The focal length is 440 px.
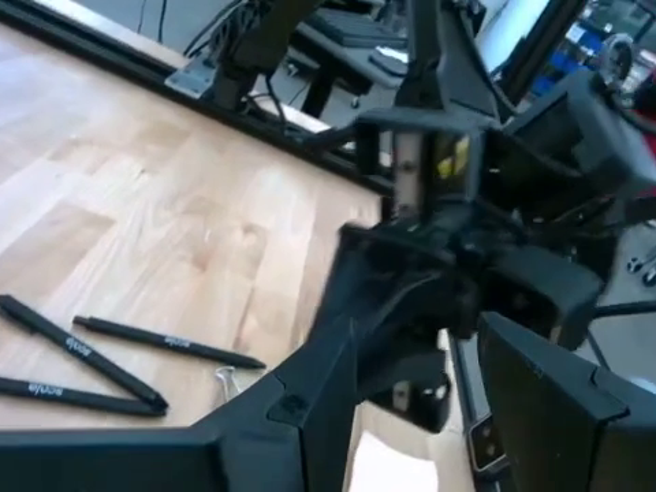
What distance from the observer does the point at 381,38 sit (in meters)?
1.257

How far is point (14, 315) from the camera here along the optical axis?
0.325 metres

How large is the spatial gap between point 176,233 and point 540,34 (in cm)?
51.7

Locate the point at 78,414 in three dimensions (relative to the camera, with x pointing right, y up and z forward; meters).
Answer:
(-0.158, -0.107, 0.295)

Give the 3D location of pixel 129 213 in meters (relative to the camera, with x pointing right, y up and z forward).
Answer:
(-0.193, 0.031, 0.453)

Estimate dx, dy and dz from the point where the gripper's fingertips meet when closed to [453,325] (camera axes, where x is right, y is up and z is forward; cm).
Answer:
(4.1, -1.9, 10.7)

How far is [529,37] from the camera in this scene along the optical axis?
570 millimetres

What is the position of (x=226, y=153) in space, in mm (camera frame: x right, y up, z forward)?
(-135, 124, 613)

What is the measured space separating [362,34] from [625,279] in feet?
10.490

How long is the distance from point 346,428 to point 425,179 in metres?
0.131

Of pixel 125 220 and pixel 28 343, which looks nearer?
pixel 28 343

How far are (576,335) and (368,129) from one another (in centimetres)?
13.5

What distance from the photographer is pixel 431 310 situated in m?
0.200

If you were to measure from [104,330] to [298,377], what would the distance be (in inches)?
12.45

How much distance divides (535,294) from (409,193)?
2.85 inches

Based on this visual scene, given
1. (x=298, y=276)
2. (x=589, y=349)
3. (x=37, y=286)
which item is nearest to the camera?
(x=37, y=286)

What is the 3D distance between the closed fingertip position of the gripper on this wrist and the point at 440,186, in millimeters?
104

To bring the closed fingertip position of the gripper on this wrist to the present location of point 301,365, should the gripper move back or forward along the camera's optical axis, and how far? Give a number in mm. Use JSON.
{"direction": "back", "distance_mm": 30}

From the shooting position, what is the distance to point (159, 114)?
2.021 ft

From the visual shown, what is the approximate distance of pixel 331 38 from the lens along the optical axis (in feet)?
3.508

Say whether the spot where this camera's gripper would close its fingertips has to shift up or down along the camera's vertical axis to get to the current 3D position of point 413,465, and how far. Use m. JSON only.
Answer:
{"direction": "down", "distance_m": 0.160}

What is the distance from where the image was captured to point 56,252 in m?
0.385

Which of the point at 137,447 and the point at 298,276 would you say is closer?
the point at 137,447

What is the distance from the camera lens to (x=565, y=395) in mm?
63

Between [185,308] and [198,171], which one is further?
[198,171]

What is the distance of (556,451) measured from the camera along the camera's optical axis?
0.066 m

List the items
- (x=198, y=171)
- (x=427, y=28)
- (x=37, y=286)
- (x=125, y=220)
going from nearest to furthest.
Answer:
(x=427, y=28), (x=37, y=286), (x=125, y=220), (x=198, y=171)
